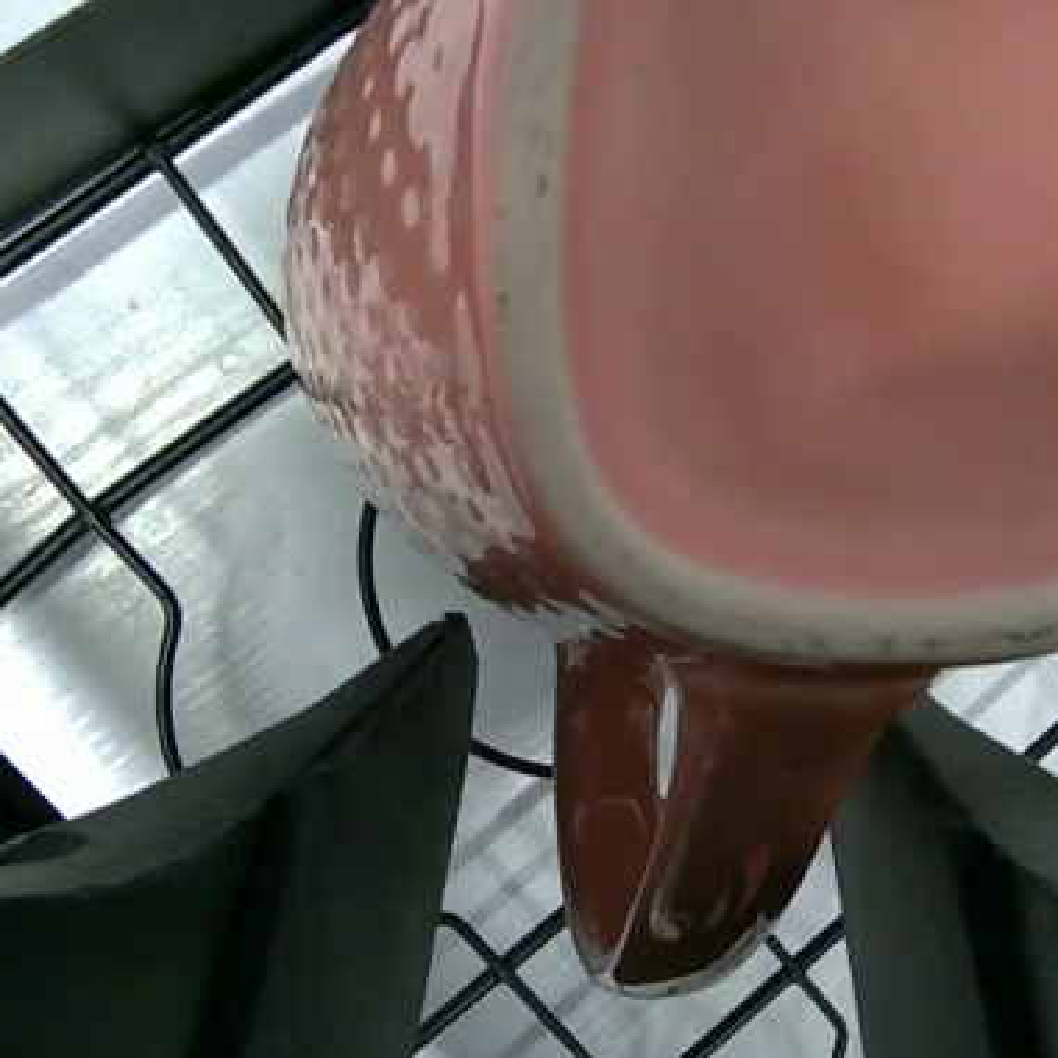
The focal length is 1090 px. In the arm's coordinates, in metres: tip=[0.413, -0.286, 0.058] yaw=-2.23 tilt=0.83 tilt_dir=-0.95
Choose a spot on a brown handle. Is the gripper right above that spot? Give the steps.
Brown handle: at (680, 870)
Where the gripper would land: (643, 646)
Error right in the picture ≈ -0.012 m, after correcting for the viewing angle (in raw pixels, the point is right of the landing spot)
Error up in the picture ≈ -0.006 m
Picture right, in the arm's axes = (cos(yaw), sin(yaw)) = (cos(-2.23), sin(-2.23)) = (-0.612, -0.790)
Picture up, in the arm's axes = (-sin(yaw), cos(yaw)) = (0.790, -0.612)
Move = error right × picture right + error up × picture up = -0.012 × (-0.612, -0.790) + (-0.006) × (0.790, -0.612) = (0.003, 0.013) m
Target = tip + move = (0.413, -0.286) + (0.003, 0.013) = (0.416, -0.273) m
Length of the move = √(0.003² + 0.013²) = 0.013 m
Lined up (within 0.02 m)? 0.013 < 0.02, so yes
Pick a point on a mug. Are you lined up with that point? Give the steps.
Mug: at (806, 229)
Where the gripper would land: (643, 646)
Error right in the picture ≈ -0.015 m, after correcting for the viewing angle (in raw pixels, the point is right of the landing spot)
Error up in the picture ≈ 0.041 m
Picture right, in the arm's axes = (cos(yaw), sin(yaw)) = (cos(-2.23), sin(-2.23)) = (-0.612, -0.790)
Picture up, in the arm's axes = (-sin(yaw), cos(yaw)) = (0.790, -0.612)
Move = error right × picture right + error up × picture up = -0.015 × (-0.612, -0.790) + 0.041 × (0.790, -0.612) = (0.042, -0.013) m
Target = tip + move = (0.413, -0.286) + (0.042, -0.013) = (0.455, -0.299) m
Length of the move = √(0.042² + (-0.013)²) = 0.044 m
Lined up (within 0.02 m)? 0.044 ≥ 0.02, so no
